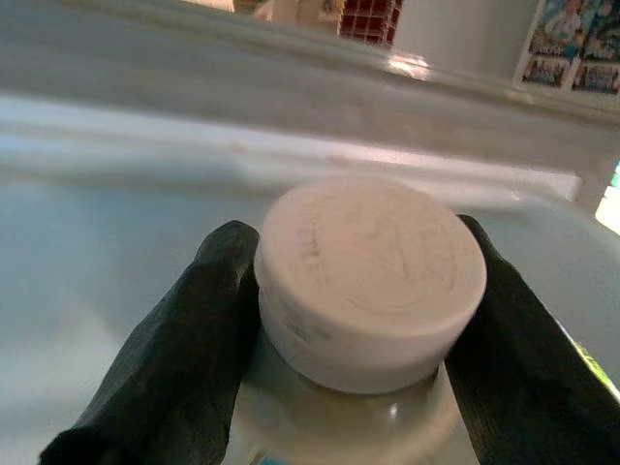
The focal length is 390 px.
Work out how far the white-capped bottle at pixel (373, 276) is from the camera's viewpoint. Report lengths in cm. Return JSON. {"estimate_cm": 6.0}
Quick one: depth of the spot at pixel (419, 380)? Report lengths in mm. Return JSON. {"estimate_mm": 66}
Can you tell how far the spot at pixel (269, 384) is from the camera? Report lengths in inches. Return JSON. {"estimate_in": 2.8}
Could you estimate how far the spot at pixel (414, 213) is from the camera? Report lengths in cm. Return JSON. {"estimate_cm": 7.2}
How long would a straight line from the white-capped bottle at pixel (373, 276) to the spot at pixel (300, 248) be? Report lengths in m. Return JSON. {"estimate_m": 0.012}
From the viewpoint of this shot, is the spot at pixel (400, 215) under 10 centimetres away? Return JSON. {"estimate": true}
